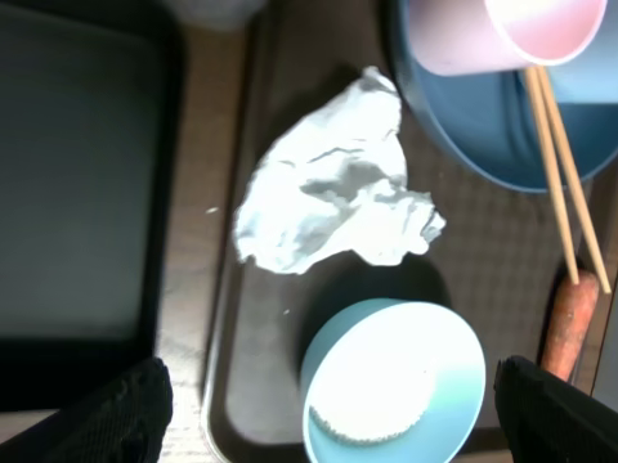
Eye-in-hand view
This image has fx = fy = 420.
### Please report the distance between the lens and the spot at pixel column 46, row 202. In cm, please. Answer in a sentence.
The z-distance from the camera to the spot at pixel column 46, row 202 is 20.9 cm.

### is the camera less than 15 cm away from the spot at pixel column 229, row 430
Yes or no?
no

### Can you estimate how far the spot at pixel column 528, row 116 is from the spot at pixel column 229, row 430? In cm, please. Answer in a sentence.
Going straight from the spot at pixel column 229, row 430 to the spot at pixel column 528, row 116 covers 29.2 cm.

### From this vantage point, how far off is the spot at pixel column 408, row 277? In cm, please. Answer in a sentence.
Measured from the camera, the spot at pixel column 408, row 277 is 28.2 cm away.

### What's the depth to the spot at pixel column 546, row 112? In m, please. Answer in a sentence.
The camera is separated from the spot at pixel column 546, row 112 by 0.244 m.

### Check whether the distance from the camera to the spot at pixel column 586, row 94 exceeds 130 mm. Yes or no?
yes

